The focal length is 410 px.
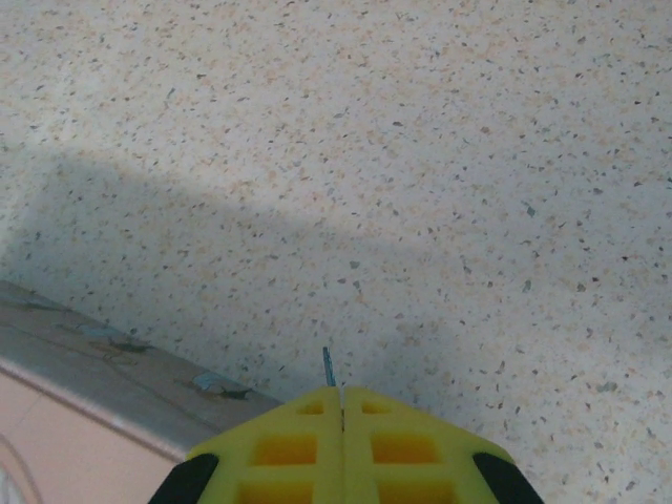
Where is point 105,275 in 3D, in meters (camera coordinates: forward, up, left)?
(0.203, -0.010, 0.116)

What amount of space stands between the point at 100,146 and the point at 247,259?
0.362 feet

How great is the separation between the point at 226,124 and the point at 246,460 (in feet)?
0.595

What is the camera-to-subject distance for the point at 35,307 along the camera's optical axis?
0.599 ft

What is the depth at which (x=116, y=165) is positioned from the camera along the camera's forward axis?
21.7 cm

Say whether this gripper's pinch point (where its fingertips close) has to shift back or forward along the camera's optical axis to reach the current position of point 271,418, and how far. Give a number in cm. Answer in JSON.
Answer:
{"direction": "back", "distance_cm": 1.7}

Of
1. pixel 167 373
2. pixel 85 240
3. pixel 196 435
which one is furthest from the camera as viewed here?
pixel 85 240

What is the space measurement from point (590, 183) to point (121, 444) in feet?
0.627

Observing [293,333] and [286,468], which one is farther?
[293,333]

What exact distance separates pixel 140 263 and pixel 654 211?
0.229 metres

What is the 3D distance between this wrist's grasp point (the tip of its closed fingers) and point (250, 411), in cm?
6.2

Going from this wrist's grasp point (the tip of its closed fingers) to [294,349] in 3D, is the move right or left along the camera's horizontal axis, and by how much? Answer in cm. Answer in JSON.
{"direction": "left", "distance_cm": 2.0}

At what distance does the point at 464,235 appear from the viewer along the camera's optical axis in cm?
17.6

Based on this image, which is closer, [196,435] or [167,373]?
[196,435]

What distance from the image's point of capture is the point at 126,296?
19.9 centimetres

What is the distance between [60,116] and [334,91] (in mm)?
158

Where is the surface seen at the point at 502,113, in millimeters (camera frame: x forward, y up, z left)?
(185, 64, -75)

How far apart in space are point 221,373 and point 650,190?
197 mm

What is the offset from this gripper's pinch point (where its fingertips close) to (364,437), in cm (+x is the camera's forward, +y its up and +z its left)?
(-2.4, 0.4, -0.3)

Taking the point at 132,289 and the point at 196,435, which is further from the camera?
the point at 132,289

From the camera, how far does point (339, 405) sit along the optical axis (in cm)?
8.1

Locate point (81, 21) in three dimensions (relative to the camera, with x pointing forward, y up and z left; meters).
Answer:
(0.244, 0.141, 0.154)

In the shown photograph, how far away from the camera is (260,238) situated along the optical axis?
19.3 centimetres

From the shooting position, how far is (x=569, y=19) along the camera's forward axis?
0.189 m

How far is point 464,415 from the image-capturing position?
0.529ft

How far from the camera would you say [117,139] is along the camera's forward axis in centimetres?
22.0

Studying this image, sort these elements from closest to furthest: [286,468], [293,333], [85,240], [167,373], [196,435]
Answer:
1. [286,468]
2. [196,435]
3. [167,373]
4. [293,333]
5. [85,240]
